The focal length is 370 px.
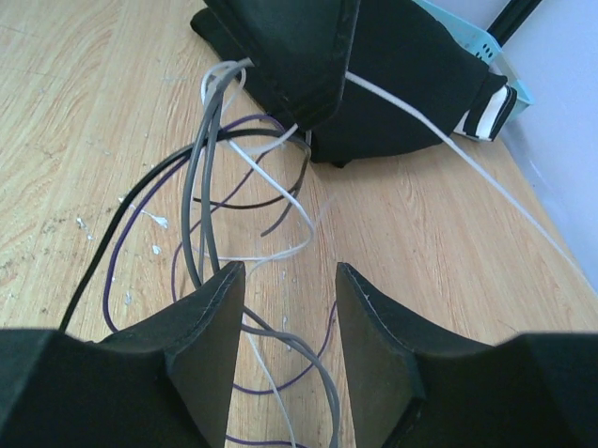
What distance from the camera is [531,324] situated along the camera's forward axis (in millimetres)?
357

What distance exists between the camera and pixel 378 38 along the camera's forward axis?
1.283ft

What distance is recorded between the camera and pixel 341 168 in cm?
38.2

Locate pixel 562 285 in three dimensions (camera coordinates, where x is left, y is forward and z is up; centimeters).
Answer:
(-30.3, 41.7, -7.0)

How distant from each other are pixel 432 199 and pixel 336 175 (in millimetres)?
123

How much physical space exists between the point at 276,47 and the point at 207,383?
0.288ft

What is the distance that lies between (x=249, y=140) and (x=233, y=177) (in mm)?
53

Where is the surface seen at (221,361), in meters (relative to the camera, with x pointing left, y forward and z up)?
(0.022, 0.104, -0.039)

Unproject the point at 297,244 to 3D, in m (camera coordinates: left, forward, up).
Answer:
(0.001, 0.304, -0.017)

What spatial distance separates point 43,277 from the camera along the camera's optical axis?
215mm

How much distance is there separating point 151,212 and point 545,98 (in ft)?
1.996

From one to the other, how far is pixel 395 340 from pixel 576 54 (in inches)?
25.97

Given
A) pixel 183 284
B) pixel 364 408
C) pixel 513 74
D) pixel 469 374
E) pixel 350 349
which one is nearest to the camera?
pixel 469 374

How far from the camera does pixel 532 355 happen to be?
0.034m

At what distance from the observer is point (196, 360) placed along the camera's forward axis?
0.079m

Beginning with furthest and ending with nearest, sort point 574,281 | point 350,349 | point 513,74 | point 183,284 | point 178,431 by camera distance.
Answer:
point 513,74
point 574,281
point 183,284
point 350,349
point 178,431

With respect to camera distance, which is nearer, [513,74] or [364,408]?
[364,408]

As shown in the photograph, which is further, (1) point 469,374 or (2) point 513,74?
(2) point 513,74

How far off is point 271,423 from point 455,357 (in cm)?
20.6

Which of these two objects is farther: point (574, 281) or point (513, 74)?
point (513, 74)

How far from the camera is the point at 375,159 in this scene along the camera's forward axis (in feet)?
1.370

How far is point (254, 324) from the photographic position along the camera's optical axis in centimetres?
25.0

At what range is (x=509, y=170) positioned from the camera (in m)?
0.534
